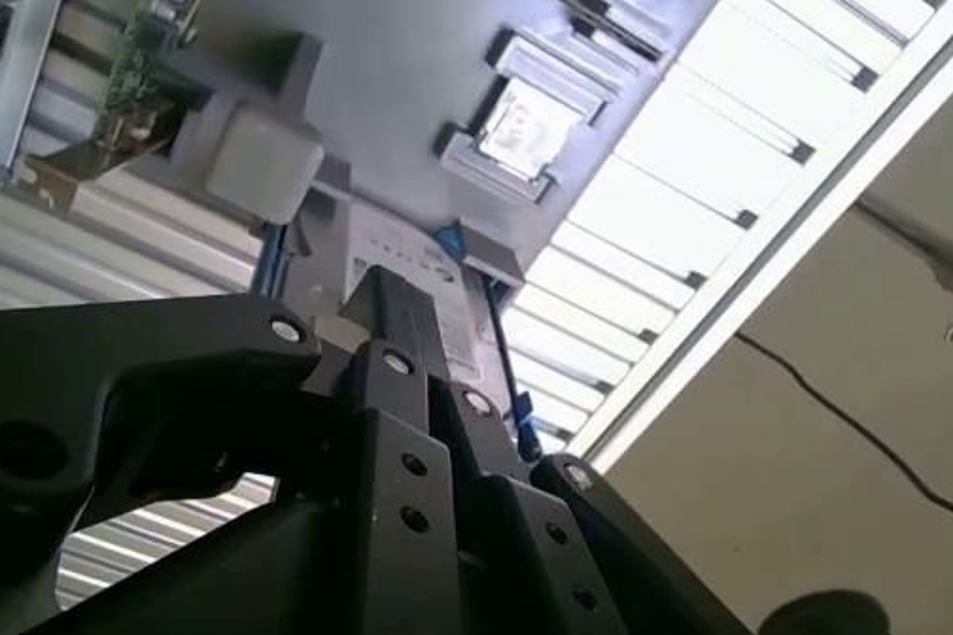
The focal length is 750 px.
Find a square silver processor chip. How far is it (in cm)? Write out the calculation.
Position in the image: (528, 127)
Edges: (507, 167), (548, 95)
Apparent size = √((548 - 507)² + (167 - 95)²) = 83 px
Actual size ≈ 3.6 cm
Distance = focal length · actual size / apparent size = 750 · 3.6 / 83 = 32.5 cm
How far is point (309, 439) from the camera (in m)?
0.112
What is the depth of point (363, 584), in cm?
6.9
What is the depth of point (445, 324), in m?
0.300
